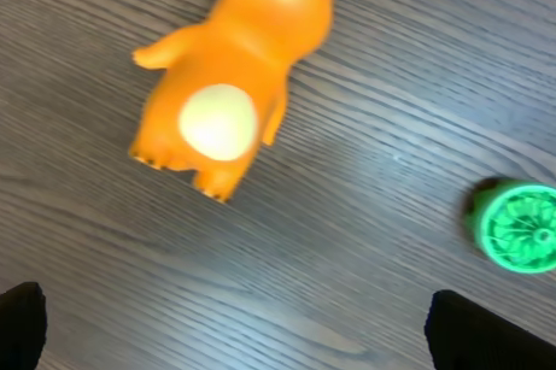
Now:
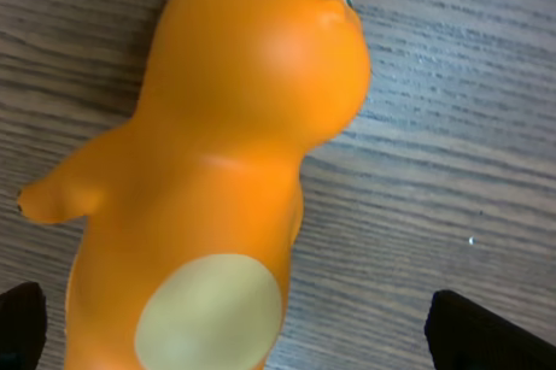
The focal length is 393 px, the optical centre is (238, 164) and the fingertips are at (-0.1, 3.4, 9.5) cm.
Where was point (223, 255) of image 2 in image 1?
[233, 87]
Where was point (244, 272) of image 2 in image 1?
[242, 99]
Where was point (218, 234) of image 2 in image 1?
[234, 77]
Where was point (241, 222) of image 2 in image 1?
[247, 75]
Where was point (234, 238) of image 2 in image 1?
[241, 81]
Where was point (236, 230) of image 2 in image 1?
[243, 79]
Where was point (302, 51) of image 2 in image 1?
out of view
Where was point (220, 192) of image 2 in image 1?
[240, 58]
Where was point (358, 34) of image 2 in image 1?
out of view
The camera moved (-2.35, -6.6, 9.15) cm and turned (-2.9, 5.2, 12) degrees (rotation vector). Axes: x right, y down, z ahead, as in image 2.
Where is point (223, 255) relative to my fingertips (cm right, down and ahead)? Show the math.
In image 1: (233, 87)
Lens distortion: small
Corrected for the turn = (233, 87) rotated by (2.9, -5.2, -12) degrees = (179, 72)
Disparity in y = 72 − 255 = -183 px
Pixels from centre = 72 − 164 = -92 px
Depth = (focal length × move down − pixels from centre × move ahead) / disparity = (393 × (-6.6) − (-92) × 9.15) / (-183) = (-2593.8 − (-841.8)) / (-183) = -1752 / (-183) = 9.6 cm
Right of the camera = (x − centre x) × depth / focal length = (223 − 238) × 9.6 / 393 = -0.4 cm
Down from the camera = (y − centre y) × depth / focal length = (255 − 164) × 9.6 / 393 = 2.2 cm
From the fingertips = (right, down, depth) − fingertips = (-0.4, 2.2, 9.6) − (-0.1, 3.4, 9.5) = (-0.3, -1.2, 0.1) cm
Is that point where the fingertips would close? maybe
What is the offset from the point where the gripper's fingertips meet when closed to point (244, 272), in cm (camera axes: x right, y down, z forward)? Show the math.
In image 1: (242, 99)
Lens distortion: small
Corrected for the turn = (242, 99) rotated by (2.9, -5.2, -12) degrees = (190, 82)
Disparity in y = 82 − 272 = -190 px
Pixels from centre = 82 − 164 = -82 px
Depth = (focal length × move down − pixels from centre × move ahead) / disparity = (393 × (-6.6) − (-82) × 9.15) / (-190) = (-2593.8 − (-750.3)) / (-190) = -1843.5 / (-190) = 9.7 cm
Right of the camera = (x − centre x) × depth / focal length = (244 − 238) × 9.7 / 393 = 0.1 cm
Down from the camera = (y − centre y) × depth / focal length = (272 − 164) × 9.7 / 393 = 2.7 cm
From the fingertips = (right, down, depth) − fingertips = (0.1, 2.7, 9.7) − (-0.1, 3.4, 9.5) = (0.2, -0.7, 0.2) cm
Is that point where the fingertips would close? yes
